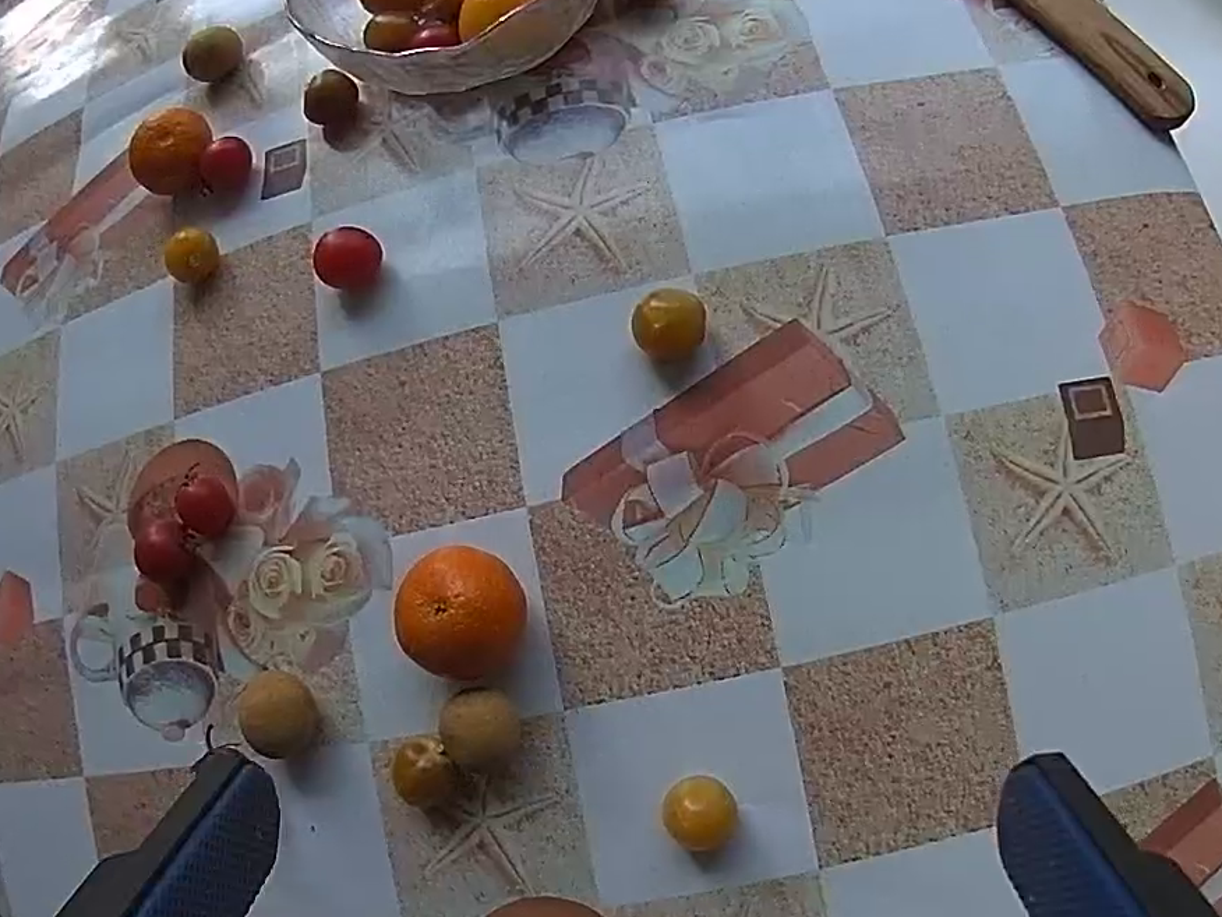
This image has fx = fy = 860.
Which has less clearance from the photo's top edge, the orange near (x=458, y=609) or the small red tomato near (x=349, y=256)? The small red tomato.
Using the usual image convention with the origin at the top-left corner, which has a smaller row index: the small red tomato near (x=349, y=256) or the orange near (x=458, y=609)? The small red tomato.
